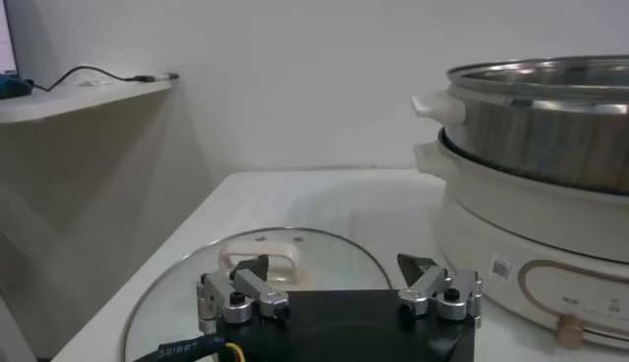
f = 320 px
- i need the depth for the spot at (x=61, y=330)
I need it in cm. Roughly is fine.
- 104 cm.
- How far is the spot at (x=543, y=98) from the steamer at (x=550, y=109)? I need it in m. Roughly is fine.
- 0.01 m.
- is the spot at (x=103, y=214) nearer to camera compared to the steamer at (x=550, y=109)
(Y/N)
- N.
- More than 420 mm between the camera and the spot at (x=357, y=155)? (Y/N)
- Y.
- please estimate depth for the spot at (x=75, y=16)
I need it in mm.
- 659 mm.
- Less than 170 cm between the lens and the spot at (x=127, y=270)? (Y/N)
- Y.
